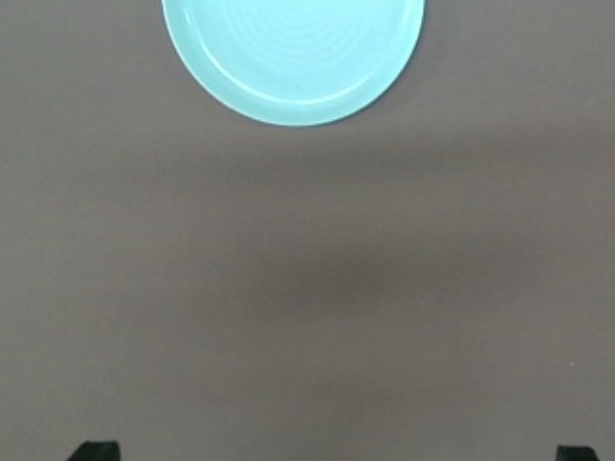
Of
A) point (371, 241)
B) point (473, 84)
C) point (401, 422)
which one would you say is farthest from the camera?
point (401, 422)

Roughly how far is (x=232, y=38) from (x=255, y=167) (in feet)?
0.324

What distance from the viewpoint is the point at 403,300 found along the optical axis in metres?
0.594

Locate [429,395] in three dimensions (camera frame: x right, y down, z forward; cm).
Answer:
(10.4, 13.8, 61.9)

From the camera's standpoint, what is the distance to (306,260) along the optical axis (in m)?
0.593

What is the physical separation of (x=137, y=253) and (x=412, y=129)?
24.0 cm

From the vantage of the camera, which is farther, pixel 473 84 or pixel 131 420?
pixel 131 420

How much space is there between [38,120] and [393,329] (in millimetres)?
321

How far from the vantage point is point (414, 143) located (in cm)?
55.3

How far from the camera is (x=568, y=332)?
58.8 centimetres

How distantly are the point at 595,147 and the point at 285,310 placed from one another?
27.6 centimetres

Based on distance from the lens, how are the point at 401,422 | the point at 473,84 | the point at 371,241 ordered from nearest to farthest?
the point at 473,84 → the point at 371,241 → the point at 401,422

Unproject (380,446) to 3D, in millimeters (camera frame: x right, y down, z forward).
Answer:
(64, 185, 640)

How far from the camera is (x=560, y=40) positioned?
0.516 m

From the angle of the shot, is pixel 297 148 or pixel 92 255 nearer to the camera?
pixel 297 148

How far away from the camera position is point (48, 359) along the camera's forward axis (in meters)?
0.646

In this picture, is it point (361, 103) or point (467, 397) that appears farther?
point (467, 397)

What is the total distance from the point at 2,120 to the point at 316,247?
258 millimetres

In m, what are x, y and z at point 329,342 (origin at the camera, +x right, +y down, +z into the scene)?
(0.019, 0.091, 0.613)

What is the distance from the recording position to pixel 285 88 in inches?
21.54

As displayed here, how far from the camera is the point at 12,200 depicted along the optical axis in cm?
60.3

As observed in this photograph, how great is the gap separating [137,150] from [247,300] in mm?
147

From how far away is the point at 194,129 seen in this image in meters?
0.569
